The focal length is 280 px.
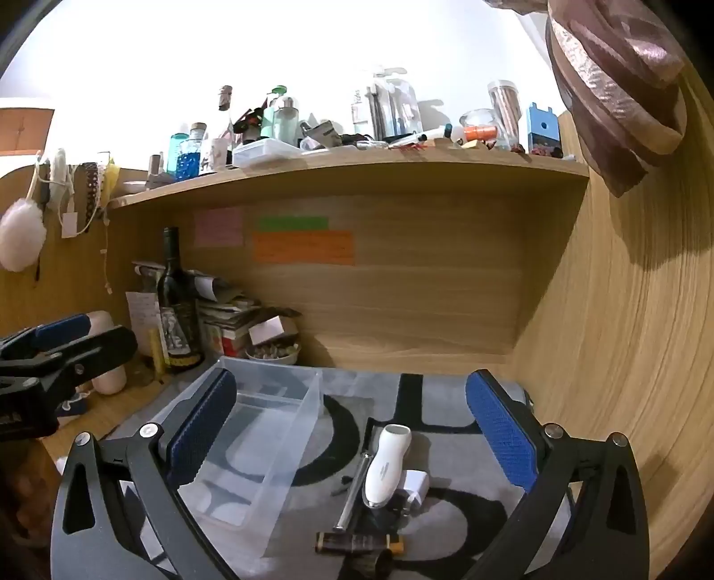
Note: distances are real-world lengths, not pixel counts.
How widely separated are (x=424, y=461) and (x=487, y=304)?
303 mm

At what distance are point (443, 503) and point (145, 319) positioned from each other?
61.1cm

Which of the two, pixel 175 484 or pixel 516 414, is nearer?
pixel 175 484

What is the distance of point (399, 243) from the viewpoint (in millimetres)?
479

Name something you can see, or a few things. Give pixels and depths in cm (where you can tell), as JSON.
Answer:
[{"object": "bin", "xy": [250, 446], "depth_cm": 30.2}, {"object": "wooden side wall", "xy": [625, 357]}, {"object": "metal rod", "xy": [355, 491], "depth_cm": 23.1}, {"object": "dark brown tube", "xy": [357, 544]}, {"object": "white plug", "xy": [415, 484], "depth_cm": 21.6}]

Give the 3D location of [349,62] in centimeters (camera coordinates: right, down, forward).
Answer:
(-0.1, -48.6, 42.0)

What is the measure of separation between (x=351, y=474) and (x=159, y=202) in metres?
0.520

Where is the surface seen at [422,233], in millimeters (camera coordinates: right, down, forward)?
(126, -110, 465)

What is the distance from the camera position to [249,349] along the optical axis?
1.647ft

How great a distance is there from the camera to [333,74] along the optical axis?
1.424ft

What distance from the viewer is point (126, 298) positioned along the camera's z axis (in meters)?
0.448

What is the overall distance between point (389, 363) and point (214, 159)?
0.475 meters

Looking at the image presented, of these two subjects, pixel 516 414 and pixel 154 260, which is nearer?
pixel 516 414

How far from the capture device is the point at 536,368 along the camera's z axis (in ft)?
1.125

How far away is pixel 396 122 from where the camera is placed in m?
0.395

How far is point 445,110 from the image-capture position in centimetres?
41.4

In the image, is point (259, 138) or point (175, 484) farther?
point (259, 138)

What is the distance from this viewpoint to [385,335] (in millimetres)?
522
